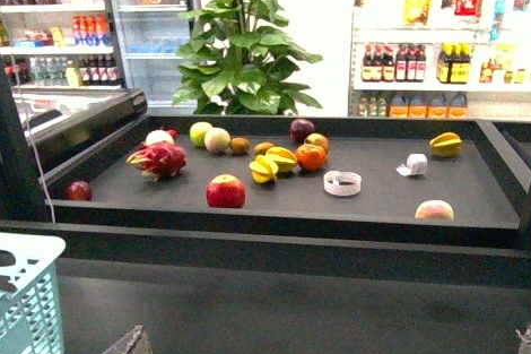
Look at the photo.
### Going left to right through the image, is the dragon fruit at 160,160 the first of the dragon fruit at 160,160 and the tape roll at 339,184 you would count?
Yes.

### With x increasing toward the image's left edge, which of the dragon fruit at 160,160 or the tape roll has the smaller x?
The tape roll.

